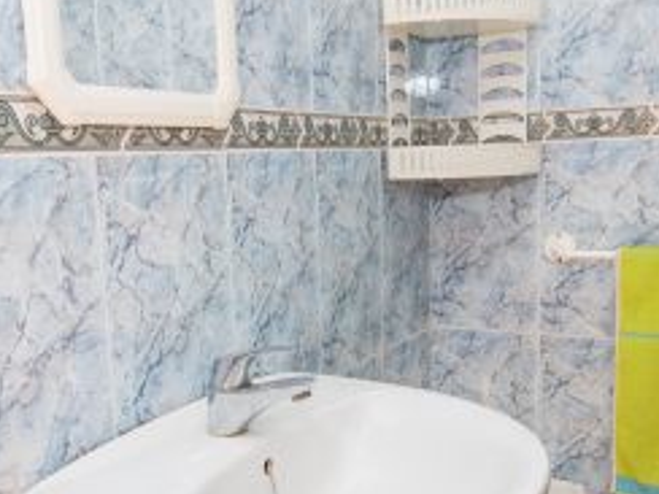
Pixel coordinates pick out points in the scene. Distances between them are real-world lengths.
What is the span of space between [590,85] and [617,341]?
0.55m

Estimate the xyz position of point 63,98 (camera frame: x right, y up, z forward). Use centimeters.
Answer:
(-31, 17, 92)

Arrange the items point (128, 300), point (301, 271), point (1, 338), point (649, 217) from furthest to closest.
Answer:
point (649, 217) > point (301, 271) > point (128, 300) > point (1, 338)

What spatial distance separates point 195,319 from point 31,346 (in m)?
0.30

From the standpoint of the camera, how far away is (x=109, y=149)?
102cm

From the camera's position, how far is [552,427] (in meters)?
1.88

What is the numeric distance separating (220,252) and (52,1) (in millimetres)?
444

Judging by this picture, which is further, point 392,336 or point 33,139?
point 392,336

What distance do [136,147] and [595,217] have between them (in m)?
1.11

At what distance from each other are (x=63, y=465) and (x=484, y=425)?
1.81 feet

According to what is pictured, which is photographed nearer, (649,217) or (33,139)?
(33,139)

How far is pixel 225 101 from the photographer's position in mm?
1196

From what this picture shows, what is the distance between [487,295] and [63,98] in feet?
4.10

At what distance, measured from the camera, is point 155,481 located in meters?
0.92

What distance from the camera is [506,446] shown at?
103 cm

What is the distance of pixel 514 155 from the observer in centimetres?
175

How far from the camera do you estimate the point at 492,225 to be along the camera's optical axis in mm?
1904

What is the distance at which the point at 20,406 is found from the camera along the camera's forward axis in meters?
0.89

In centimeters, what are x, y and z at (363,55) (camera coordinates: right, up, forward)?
(6, 38, 164)

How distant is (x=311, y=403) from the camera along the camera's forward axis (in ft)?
3.96

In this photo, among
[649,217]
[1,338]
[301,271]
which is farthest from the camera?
[649,217]

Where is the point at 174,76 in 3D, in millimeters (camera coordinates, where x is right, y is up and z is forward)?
(-218, 233, 1125)
